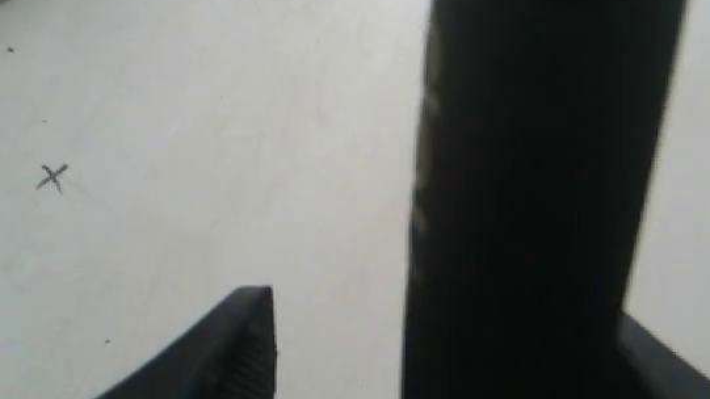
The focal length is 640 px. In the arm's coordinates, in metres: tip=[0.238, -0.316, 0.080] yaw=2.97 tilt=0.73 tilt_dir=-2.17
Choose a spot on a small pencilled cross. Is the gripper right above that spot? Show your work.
Small pencilled cross: pixel (50, 176)
Spot straight below the gripper: (317, 342)
Offset right in the picture: about -0.082 m
Offset up in the picture: about 0.048 m
Picture right, in the arm's axes = (cos(yaw), sin(yaw)) = (cos(2.97), sin(2.97)) = (-0.985, 0.171)
Picture up, in the arm's axes = (-sin(yaw), cos(yaw)) = (-0.171, -0.985)
Move = offset right * picture right + offset up * picture up = -0.082 * (-0.985, 0.171) + 0.048 * (-0.171, -0.985) = (0.073, -0.061) m
Goal = tip + move = (0.238, -0.316) + (0.073, -0.061) = (0.311, -0.377) m
Distance to move = sqrt(0.073^2 + (-0.061)^2) = 0.095 m
Lined up (within 0.02 m)? 0.095 >= 0.02, so no
